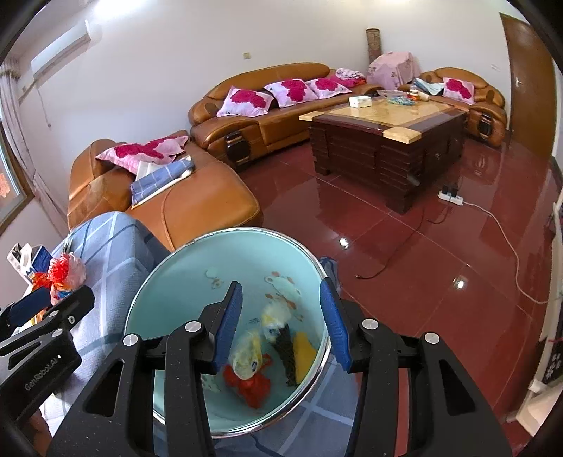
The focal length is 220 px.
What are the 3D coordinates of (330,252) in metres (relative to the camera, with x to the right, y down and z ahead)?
(0.241, 0.099, 0.987)

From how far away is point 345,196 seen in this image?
1261 mm

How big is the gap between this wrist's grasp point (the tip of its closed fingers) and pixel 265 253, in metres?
0.134

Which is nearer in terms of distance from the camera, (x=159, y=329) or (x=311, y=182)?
(x=159, y=329)

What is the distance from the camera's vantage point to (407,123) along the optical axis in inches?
34.31

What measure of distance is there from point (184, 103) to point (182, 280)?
253.7 centimetres

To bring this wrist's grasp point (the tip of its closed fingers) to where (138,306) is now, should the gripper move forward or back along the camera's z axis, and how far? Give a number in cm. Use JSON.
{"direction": "forward", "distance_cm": 7.2}

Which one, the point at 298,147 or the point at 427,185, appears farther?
the point at 298,147

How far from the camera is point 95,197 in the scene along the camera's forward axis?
0.871 metres

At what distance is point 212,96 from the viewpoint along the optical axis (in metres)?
1.955

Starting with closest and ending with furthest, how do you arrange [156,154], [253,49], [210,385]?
[210,385]
[156,154]
[253,49]

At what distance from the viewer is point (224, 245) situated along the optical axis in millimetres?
266

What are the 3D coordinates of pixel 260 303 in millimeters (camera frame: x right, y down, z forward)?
(-29, 116, 333)

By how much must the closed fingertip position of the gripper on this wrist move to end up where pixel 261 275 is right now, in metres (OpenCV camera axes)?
(-0.024, 0.025, 0.166)

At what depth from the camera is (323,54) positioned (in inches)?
98.74

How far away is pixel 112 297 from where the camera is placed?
0.193 meters

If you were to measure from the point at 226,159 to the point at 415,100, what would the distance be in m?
1.643

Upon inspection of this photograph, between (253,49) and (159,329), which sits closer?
(159,329)

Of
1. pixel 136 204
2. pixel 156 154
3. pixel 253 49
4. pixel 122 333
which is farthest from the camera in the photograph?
pixel 253 49

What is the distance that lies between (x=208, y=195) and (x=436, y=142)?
1.224 metres

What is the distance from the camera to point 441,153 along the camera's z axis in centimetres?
100.6

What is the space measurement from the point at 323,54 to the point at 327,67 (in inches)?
19.36

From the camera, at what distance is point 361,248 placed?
0.957m

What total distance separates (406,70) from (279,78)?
2.141 meters

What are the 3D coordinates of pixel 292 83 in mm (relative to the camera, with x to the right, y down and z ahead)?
(155, -1631, 2014)

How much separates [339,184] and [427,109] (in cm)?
90.2

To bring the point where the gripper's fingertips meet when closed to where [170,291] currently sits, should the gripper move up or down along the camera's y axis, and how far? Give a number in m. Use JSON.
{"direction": "down", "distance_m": 0.040}
